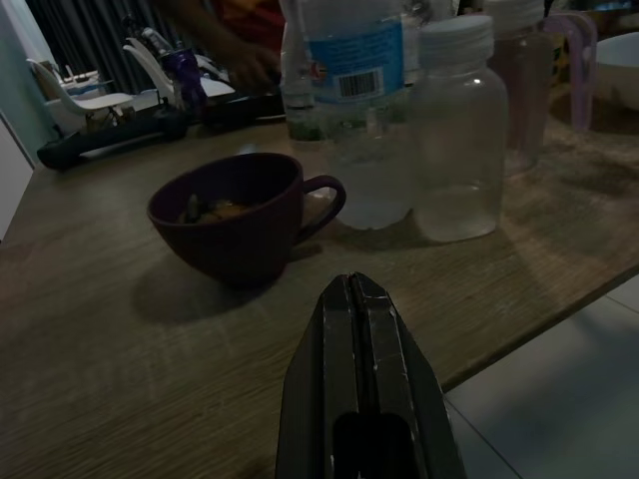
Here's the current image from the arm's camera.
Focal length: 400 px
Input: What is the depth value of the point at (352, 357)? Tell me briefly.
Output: Depth: 7.3cm.
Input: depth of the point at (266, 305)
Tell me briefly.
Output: Somewhere near 23.5cm.
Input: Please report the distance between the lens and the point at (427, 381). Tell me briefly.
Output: Somewhere near 7.1cm.
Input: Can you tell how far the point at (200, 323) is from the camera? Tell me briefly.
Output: Roughly 23.4cm from the viewpoint.
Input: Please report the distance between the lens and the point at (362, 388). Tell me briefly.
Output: About 6.8cm from the camera.
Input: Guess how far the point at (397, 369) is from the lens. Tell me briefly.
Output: Maybe 7.1cm.
